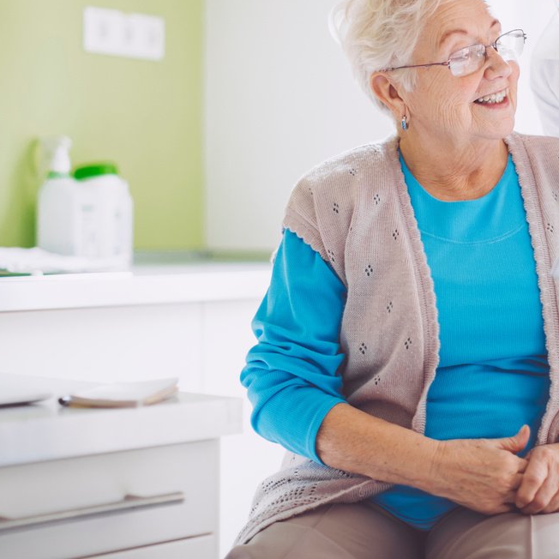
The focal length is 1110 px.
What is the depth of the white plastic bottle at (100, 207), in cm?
262.9
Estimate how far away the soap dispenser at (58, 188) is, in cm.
260.4
